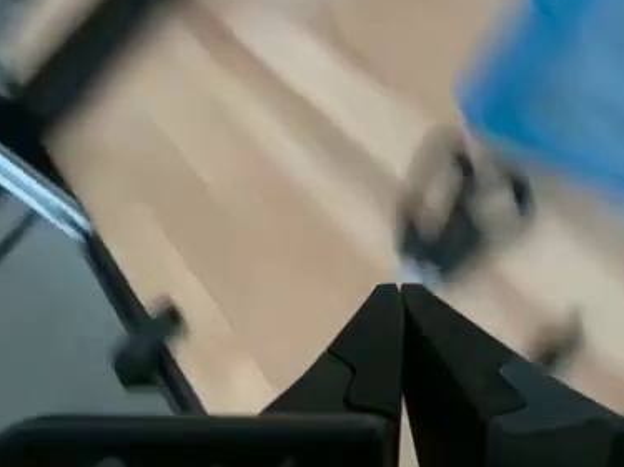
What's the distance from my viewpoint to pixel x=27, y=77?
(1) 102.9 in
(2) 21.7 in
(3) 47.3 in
2
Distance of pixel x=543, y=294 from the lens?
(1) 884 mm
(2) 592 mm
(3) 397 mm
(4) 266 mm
4
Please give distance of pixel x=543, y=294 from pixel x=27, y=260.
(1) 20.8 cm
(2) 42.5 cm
2
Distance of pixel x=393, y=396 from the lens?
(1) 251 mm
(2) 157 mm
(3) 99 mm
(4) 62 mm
4
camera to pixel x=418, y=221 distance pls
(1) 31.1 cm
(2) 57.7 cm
1
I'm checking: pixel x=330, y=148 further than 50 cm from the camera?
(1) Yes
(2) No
2
